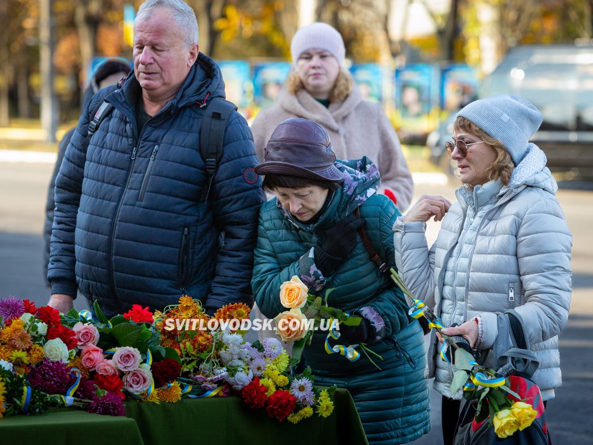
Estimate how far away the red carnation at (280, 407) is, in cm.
558.6
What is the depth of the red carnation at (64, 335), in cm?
552.0
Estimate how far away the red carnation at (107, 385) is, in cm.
535.2
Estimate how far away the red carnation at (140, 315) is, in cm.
603.9
